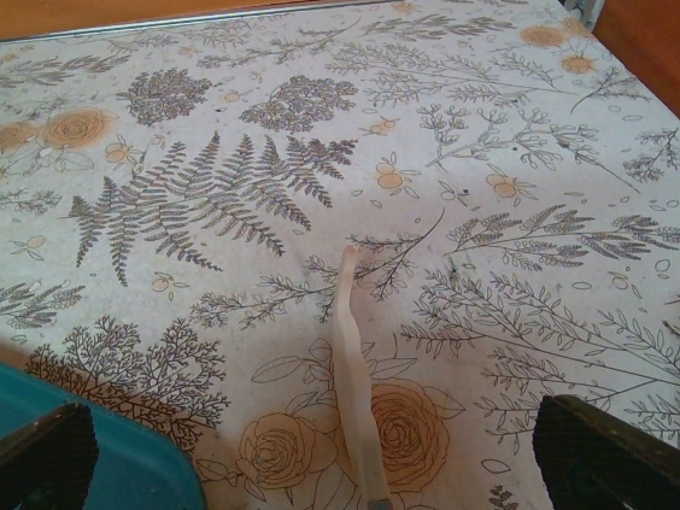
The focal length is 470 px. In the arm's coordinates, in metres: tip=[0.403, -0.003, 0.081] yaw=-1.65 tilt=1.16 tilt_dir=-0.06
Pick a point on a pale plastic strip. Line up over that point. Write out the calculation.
Pale plastic strip: at (353, 382)
Spot straight below the gripper: (324, 507)
Gap right in the picture ~ 0.011 m
Gap up in the picture ~ 0.039 m
Picture right, in the arm's axes = (cos(yaw), sin(yaw)) = (cos(-1.65), sin(-1.65)) = (-0.079, -0.997)
Picture up, in the arm's axes = (-sin(yaw), cos(yaw)) = (0.997, -0.079)
Move = gap right * picture right + gap up * picture up = 0.011 * (-0.079, -0.997) + 0.039 * (0.997, -0.079) = (0.038, -0.014) m
Goal = tip + move = (0.403, -0.003) + (0.038, -0.014) = (0.441, -0.017) m
Length of the move = sqrt(0.038**2 + (-0.014)**2) = 0.040 m
Lined up before the move (within 0.02 m)? 0.040 >= 0.02, so no
